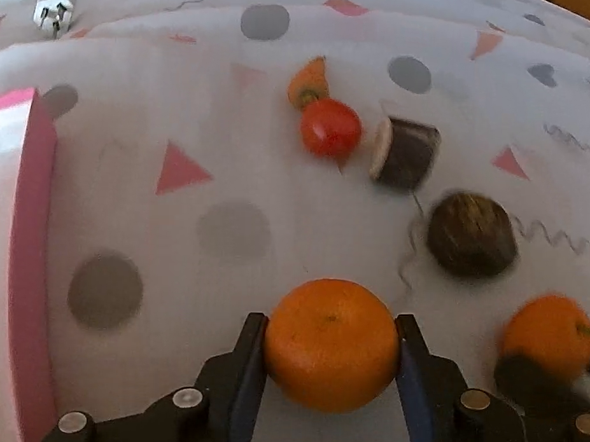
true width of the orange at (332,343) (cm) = 3.7
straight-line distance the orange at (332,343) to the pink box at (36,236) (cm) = 11.4
